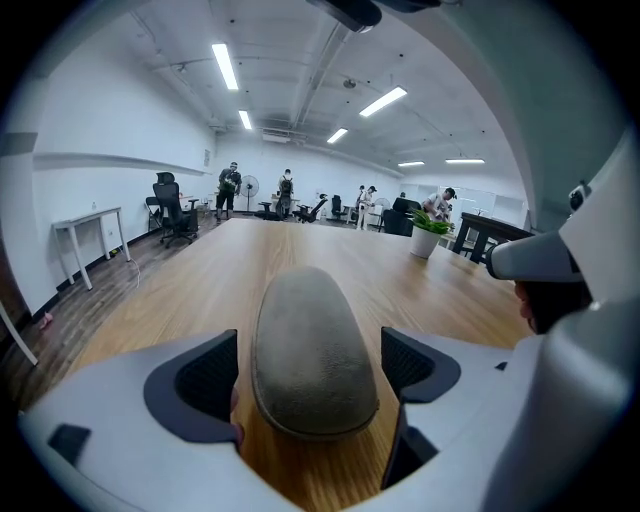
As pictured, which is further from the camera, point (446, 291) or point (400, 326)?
point (446, 291)

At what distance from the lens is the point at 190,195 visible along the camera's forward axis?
11.014 feet

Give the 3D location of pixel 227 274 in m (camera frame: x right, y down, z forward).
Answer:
(-0.144, 0.032, 0.221)

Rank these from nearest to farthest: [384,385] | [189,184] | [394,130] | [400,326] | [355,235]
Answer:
[384,385] → [400,326] → [355,235] → [189,184] → [394,130]

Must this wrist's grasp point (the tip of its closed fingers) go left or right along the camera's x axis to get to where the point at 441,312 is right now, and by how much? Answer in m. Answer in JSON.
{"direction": "right", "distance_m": 0.196}

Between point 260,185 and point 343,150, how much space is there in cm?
340.7

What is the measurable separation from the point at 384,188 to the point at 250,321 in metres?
7.472

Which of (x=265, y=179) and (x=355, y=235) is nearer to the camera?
(x=355, y=235)

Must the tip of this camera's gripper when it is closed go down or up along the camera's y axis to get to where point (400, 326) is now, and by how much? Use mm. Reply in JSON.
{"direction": "down", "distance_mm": 38}

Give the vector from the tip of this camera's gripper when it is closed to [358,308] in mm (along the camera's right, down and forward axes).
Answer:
(49, 19, 83)

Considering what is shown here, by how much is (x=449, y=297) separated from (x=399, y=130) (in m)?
5.842

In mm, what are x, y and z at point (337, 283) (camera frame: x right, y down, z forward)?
(35, 48, 247)

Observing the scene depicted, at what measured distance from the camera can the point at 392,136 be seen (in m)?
4.142

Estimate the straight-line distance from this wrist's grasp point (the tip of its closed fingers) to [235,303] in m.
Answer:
0.123

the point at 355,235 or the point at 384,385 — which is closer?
the point at 384,385

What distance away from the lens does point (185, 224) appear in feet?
6.614

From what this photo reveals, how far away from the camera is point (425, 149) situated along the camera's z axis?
4.229 m

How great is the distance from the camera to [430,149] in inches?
161.98

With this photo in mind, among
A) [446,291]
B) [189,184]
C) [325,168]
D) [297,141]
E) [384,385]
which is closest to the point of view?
[384,385]

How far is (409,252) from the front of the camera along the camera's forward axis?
0.507m

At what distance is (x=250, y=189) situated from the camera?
4.852 meters

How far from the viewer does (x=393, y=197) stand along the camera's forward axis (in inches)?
252.25

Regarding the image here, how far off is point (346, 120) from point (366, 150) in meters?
1.860

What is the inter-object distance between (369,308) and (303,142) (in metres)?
6.117

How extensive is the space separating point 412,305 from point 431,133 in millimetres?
5868

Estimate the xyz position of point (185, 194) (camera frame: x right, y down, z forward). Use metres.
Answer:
(-3.508, -1.626, 3.109)

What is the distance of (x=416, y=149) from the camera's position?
4455mm
